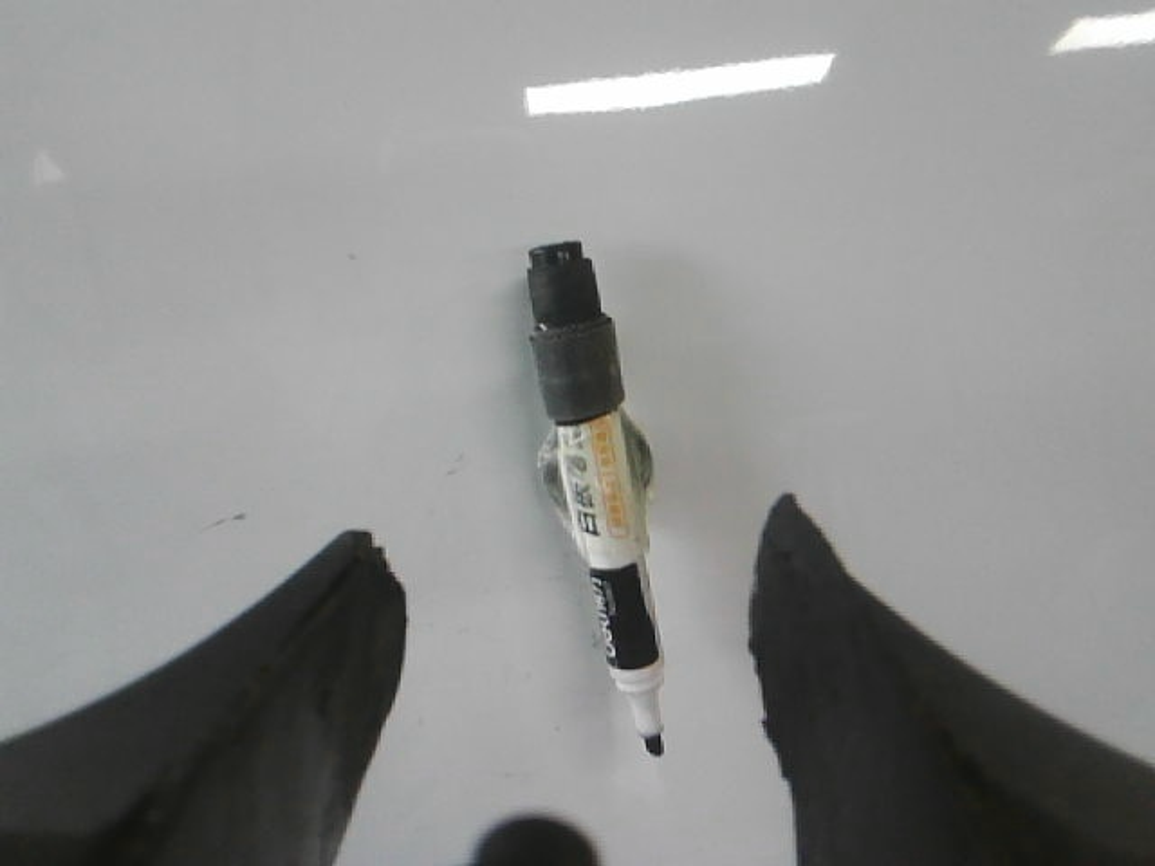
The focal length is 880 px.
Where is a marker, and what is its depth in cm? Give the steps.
Pixel: (596, 464)
Endpoints: (534, 250), (659, 685)
Apparent size = √((659 - 534)² + (685 - 250)²) = 453 px
True size ≈ 11.6 cm
Depth = focal length · true size / apparent size = 880 · 11.6 / 453 = 22.5 cm
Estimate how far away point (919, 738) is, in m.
0.076
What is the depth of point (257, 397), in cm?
22.5
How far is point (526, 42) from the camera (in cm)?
20.8
